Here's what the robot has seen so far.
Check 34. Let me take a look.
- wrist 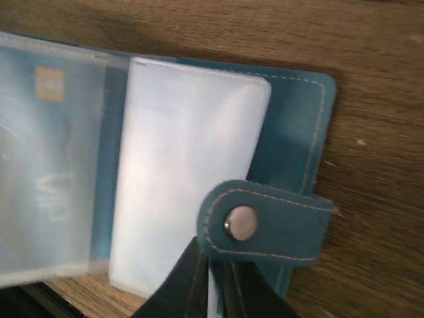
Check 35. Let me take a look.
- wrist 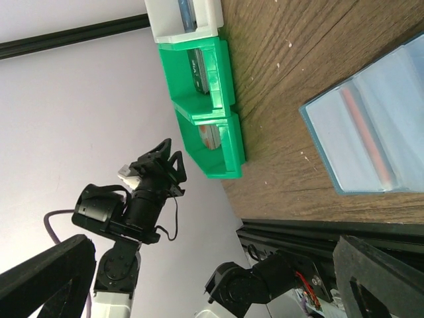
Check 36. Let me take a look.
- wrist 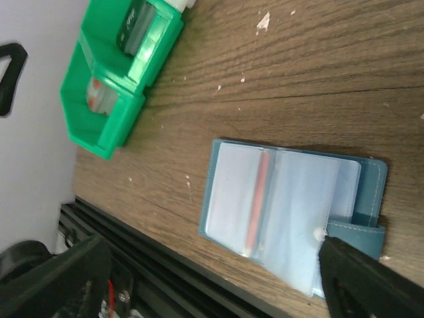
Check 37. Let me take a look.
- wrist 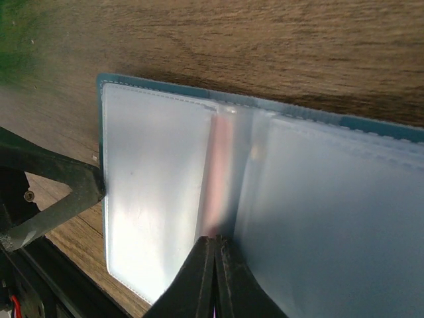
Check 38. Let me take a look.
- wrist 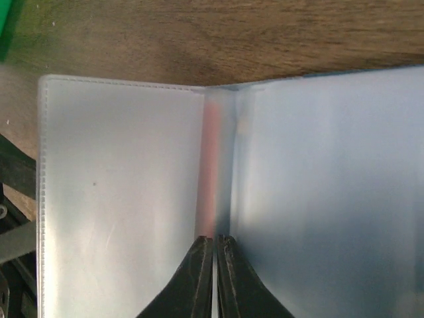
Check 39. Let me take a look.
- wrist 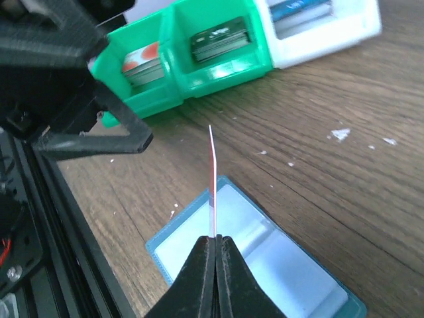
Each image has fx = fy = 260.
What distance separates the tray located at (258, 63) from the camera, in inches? About 12.2 in.
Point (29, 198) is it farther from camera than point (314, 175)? Yes.
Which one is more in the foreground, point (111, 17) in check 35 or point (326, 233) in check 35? Point (326, 233) in check 35.
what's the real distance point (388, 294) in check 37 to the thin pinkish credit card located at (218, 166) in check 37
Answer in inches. About 2.3 in.
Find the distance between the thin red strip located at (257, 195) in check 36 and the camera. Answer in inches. About 8.8 in.
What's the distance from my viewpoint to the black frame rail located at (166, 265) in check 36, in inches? About 12.8 in.
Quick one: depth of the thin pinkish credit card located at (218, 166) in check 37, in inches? About 3.5 in.
